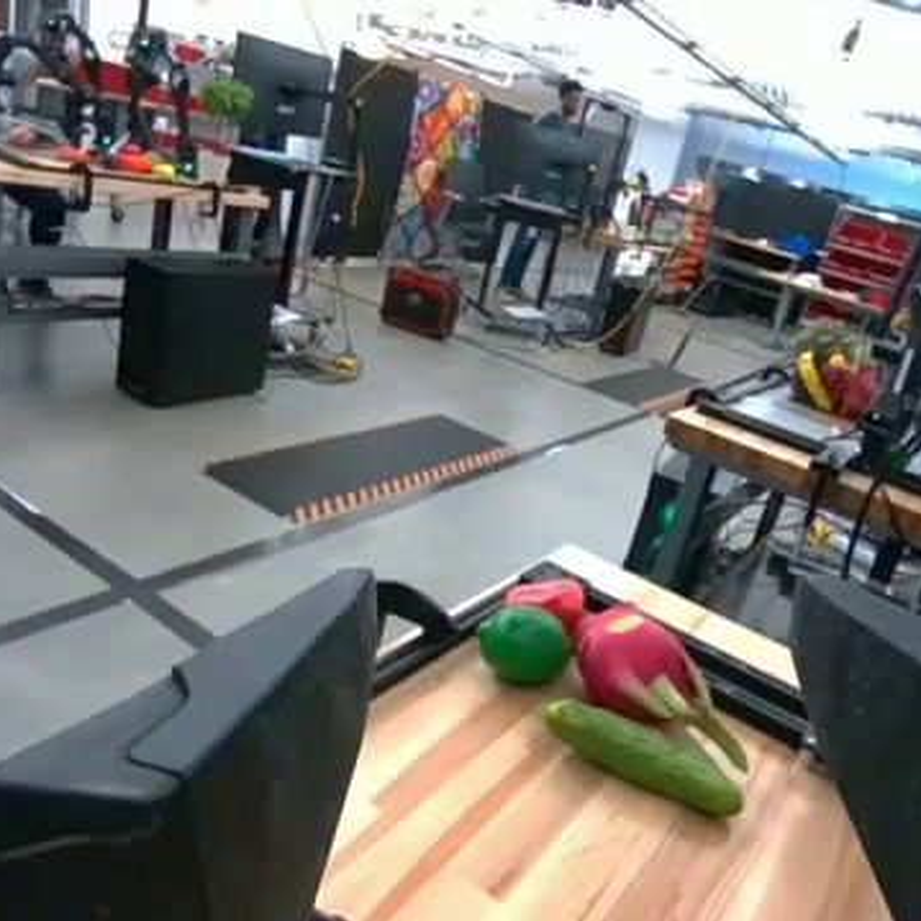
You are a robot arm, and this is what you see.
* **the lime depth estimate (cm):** 73
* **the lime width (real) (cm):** 8
